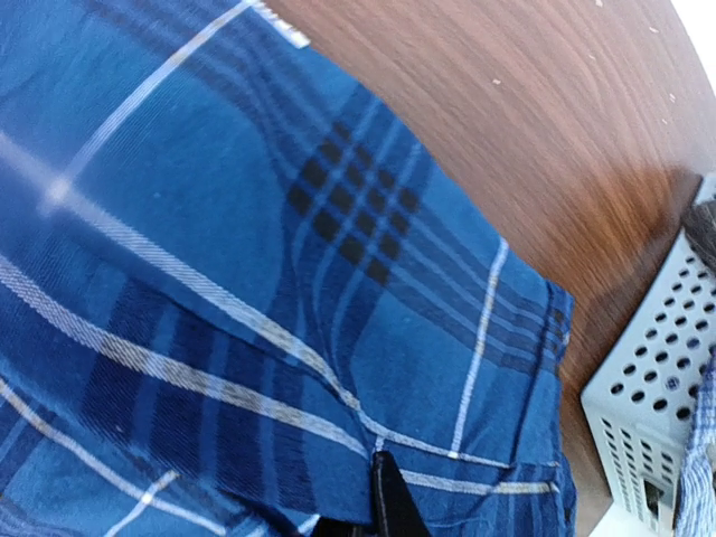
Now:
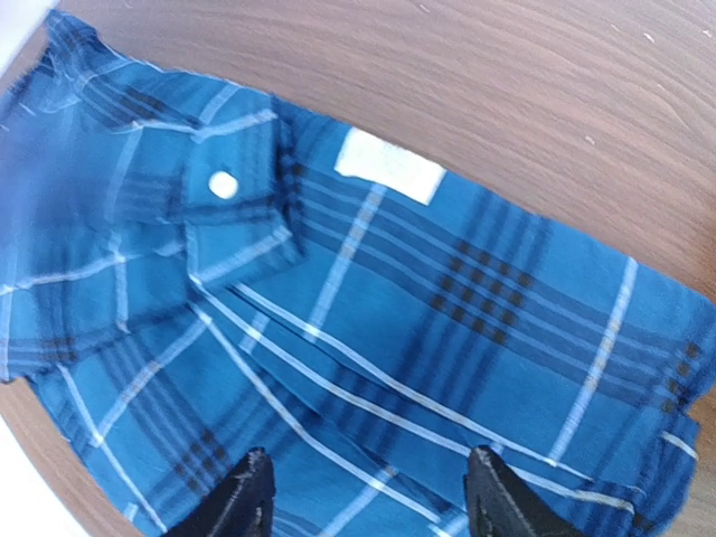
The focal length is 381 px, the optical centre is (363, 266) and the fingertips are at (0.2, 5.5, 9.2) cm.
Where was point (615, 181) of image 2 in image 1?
[510, 144]
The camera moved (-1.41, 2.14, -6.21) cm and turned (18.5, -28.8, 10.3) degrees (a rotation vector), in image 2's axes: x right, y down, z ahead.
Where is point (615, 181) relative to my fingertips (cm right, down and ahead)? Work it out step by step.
Match in image 1: (510, 144)
Lens distortion: too large to triangulate
Depth ≈ 18.3 cm
Right of the camera ≈ 14.6 cm
Down from the camera ≈ -4.9 cm
From the fingertips = (right, down, depth) - fingertips = (14.6, -4.9, 18.3) - (0.2, 5.5, 9.2) = (14.4, -10.4, 9.1) cm
Between the fingers? no
